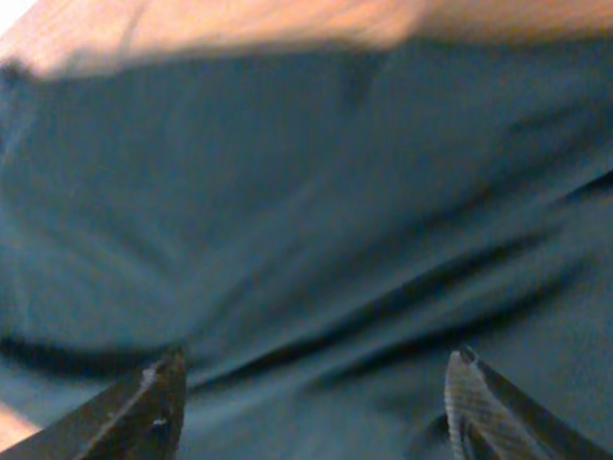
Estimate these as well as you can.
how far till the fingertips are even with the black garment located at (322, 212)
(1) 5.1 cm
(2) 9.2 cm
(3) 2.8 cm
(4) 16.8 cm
4
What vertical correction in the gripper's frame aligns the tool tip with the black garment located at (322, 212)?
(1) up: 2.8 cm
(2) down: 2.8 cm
2
